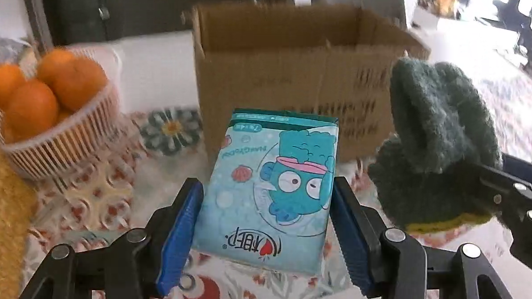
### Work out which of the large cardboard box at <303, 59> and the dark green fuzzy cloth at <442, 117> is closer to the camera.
The dark green fuzzy cloth is closer.

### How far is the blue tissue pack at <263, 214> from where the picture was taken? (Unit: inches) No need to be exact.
Estimated at 4 inches.

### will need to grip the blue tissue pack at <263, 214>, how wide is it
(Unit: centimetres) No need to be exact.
Around 5 centimetres across.

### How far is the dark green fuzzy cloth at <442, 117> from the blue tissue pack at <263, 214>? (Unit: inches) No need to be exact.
My estimate is 4 inches.

